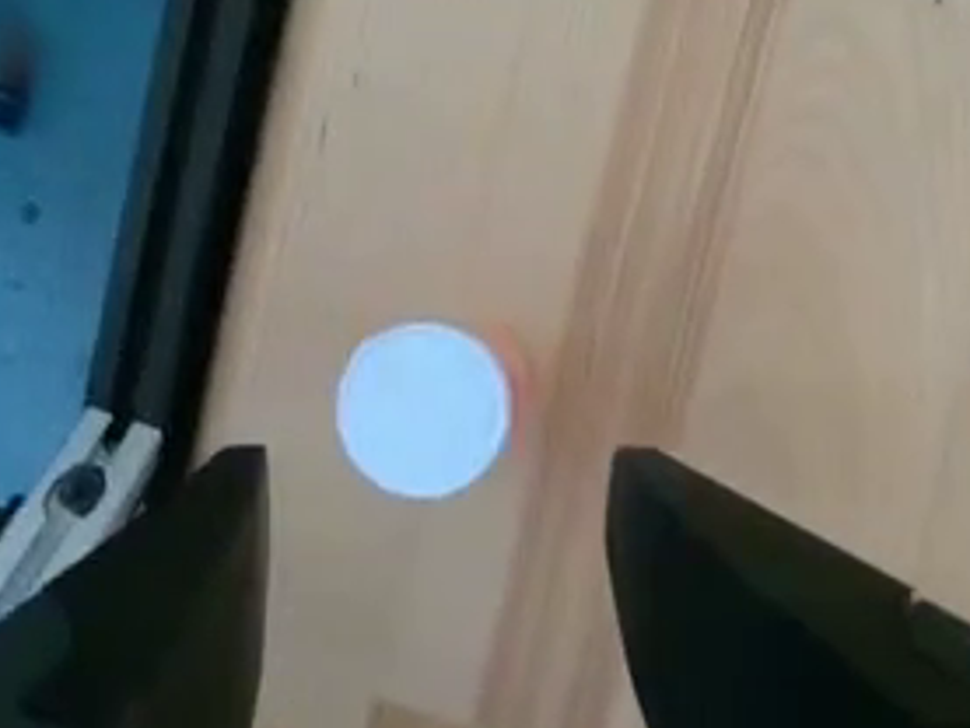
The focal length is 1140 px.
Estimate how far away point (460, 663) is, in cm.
23.1
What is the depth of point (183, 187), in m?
0.245
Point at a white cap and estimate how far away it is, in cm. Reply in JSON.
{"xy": [425, 397], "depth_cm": 17.1}
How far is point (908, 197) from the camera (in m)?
0.206
